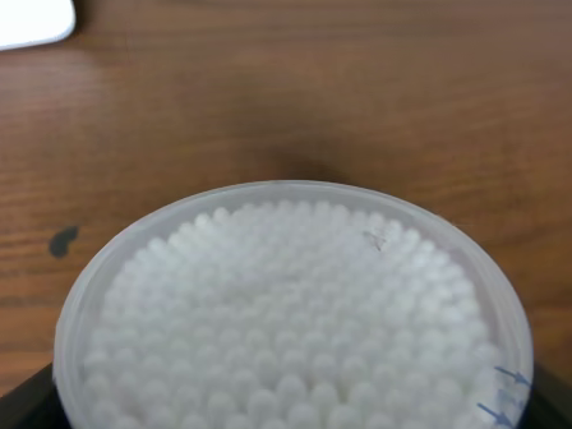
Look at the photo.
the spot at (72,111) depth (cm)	21.4
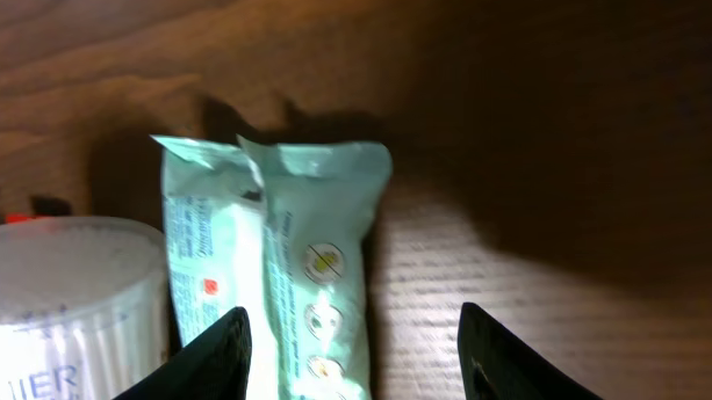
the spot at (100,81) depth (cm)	16.1
